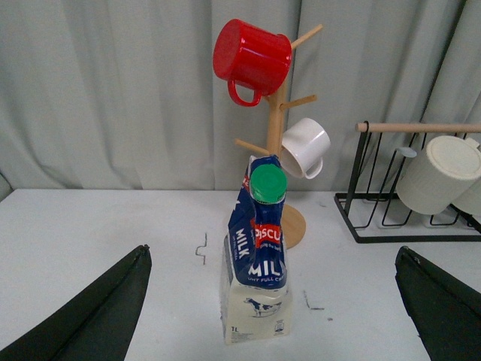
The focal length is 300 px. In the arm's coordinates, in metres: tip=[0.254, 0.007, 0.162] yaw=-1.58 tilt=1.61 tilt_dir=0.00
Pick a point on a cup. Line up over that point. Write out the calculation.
Cup: at (251, 58)
Going straight down, the gripper lands: below the image
Offset right in the image ≈ 0.002 m
Offset up in the image ≈ 0.271 m
Image right, in the arm's axes = (cos(yaw), sin(yaw)) = (cos(-1.58), sin(-1.58)) = (-0.009, -1.000)
Image up, in the arm's axes = (-sin(yaw), cos(yaw)) = (1.000, -0.009)
Move = offset right × image right + offset up × image up = 0.002 × (-0.009, -1.000) + 0.271 × (1.000, -0.009) = (0.271, -0.004) m
Goal = tip + move = (0.254, 0.007) + (0.271, -0.004) = (0.525, 0.003) m
Distance to move = √(0.271² + (-0.004)²) = 0.271 m
Already lined up (within 0.02 m)? 0.271 ≥ 0.02, so no
